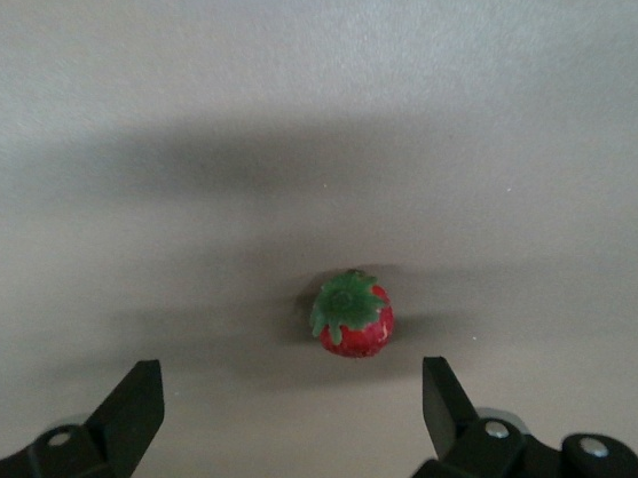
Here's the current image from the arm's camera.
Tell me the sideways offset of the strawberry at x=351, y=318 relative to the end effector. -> 21 mm right
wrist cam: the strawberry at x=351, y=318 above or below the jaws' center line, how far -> 19 mm up
